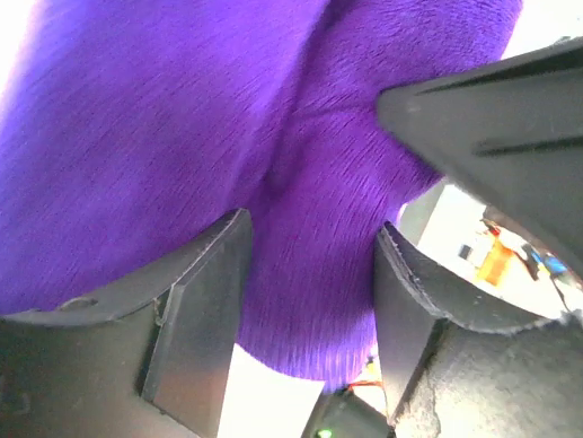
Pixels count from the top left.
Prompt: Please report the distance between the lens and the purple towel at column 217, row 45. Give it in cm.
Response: Seen from the camera, the purple towel lies at a depth of 11.5 cm.

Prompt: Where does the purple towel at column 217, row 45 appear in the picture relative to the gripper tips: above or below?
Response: The purple towel at column 217, row 45 appears above the gripper tips in the picture.

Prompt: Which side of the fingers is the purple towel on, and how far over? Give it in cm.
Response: In the left-right direction, the purple towel is displaced from the claw by 2.2 cm left.

